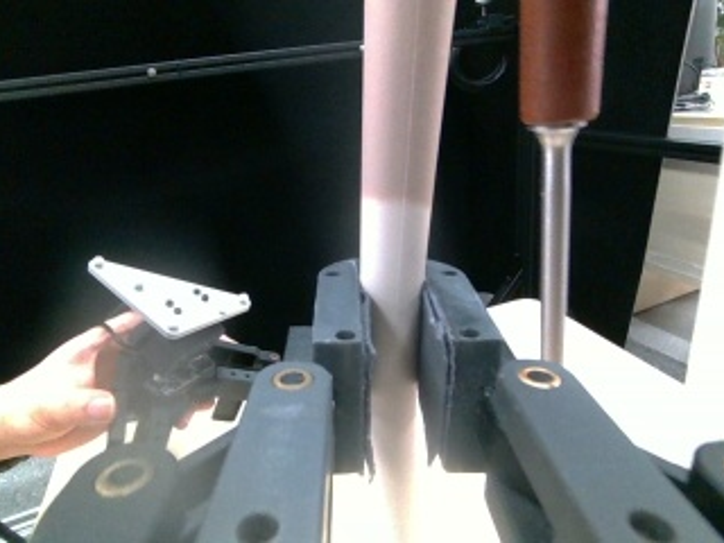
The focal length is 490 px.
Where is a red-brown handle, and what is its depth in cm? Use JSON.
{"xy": [559, 23], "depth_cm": 11.1}
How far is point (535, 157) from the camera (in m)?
1.367
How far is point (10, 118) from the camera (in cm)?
106.0
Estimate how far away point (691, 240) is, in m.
1.427
